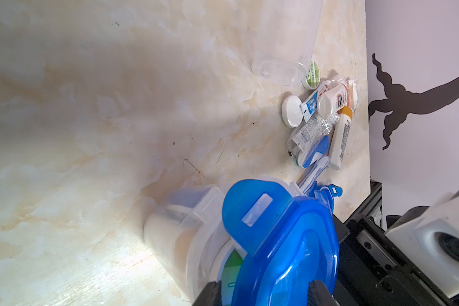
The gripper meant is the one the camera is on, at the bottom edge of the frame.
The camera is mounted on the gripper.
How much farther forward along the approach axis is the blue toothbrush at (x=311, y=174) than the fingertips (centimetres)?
roughly 28.1 cm
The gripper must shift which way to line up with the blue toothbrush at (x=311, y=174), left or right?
right
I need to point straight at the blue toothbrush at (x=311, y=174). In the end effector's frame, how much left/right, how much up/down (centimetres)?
8.6 cm right, 9.6 cm down
